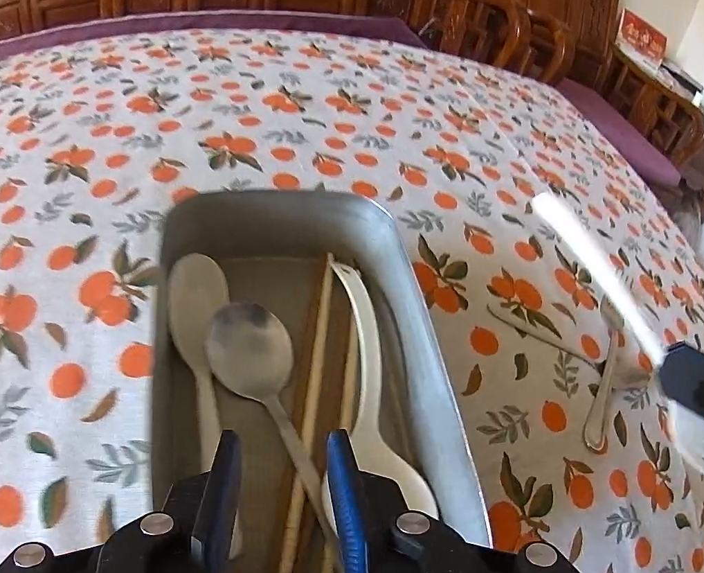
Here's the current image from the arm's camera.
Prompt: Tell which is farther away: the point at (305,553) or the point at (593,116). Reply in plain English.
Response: It would be the point at (593,116).

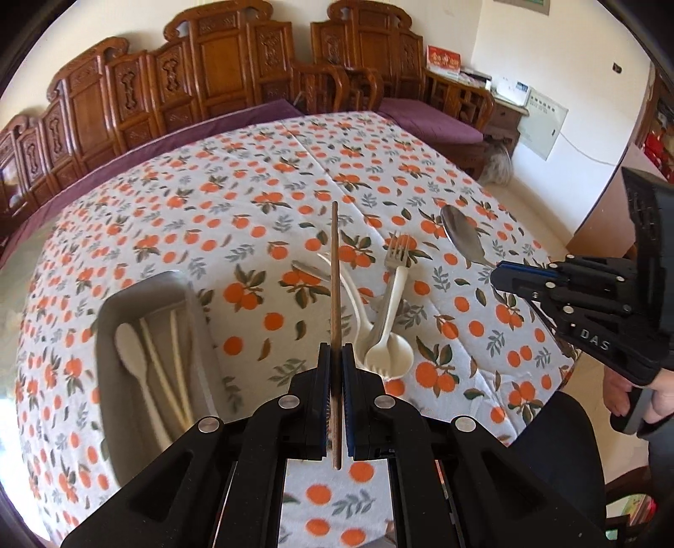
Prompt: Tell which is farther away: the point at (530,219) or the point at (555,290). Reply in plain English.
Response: It would be the point at (530,219).

